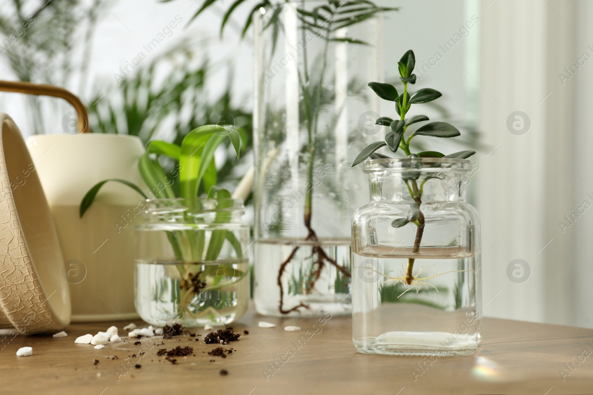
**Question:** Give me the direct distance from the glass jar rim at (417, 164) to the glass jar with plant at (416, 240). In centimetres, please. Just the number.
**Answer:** 4.7

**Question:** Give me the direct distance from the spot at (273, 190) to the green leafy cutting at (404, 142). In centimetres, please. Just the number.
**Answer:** 19.2

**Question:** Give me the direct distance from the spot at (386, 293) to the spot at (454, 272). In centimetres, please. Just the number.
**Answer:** 4.4

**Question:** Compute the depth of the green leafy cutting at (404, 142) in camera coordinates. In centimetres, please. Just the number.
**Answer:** 46.2

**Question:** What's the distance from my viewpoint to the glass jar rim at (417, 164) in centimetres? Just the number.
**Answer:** 45.8

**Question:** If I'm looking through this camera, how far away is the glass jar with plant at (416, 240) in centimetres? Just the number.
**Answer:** 46.4

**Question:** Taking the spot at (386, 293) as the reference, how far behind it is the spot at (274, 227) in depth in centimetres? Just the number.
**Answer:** 15.7

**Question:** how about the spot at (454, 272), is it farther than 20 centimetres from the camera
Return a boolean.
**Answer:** true

